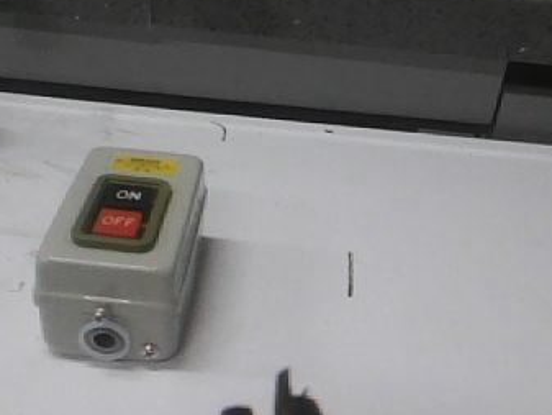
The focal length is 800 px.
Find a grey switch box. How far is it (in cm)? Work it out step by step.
Pixel: (122, 240)
Edges: (41, 245), (196, 264)
Apparent span = √((196 − 41)² + (264 − 245)²) = 156 px
Real span ≈ 6.7 cm
Depth = focal length × real span ÷ apparent span = 800 × 6.7 ÷ 156 = 34.4 cm
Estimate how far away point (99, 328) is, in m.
0.321
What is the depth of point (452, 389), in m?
0.337
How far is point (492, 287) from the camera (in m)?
0.397
